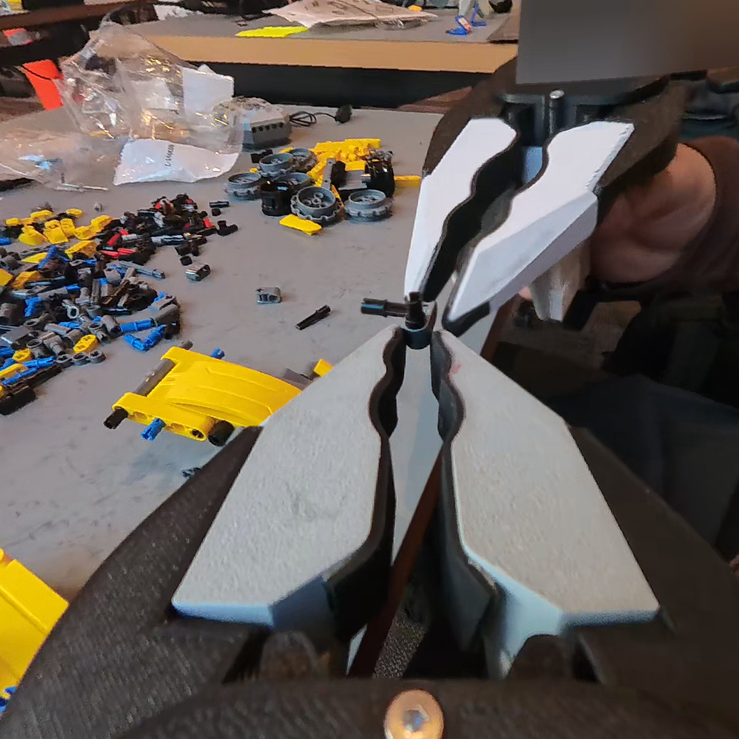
<question>Tell me the distance from the viewpoint to the spot at (61, 162).
a. 69.3 centimeters
b. 47.8 centimeters</question>
<answer>b.</answer>
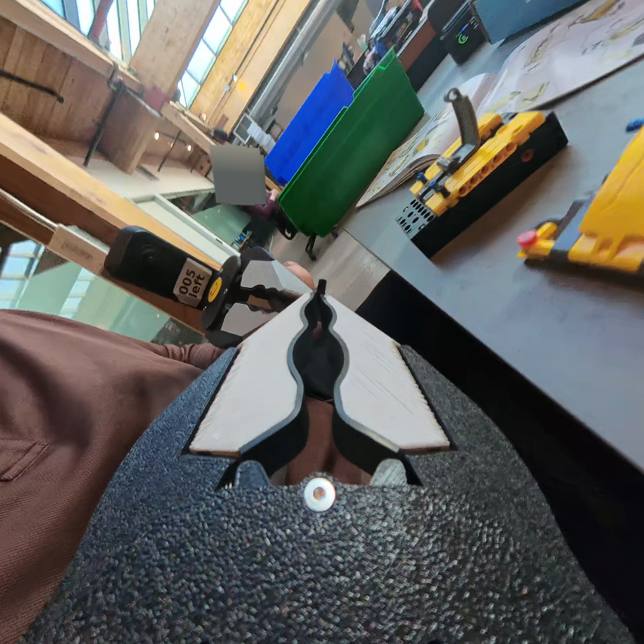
<question>Tell me the distance from the viewpoint to the spot at (437, 235).
a. 7.4 centimeters
b. 14.5 centimeters
c. 20.4 centimeters
d. 10.3 centimeters</question>
<answer>c.</answer>
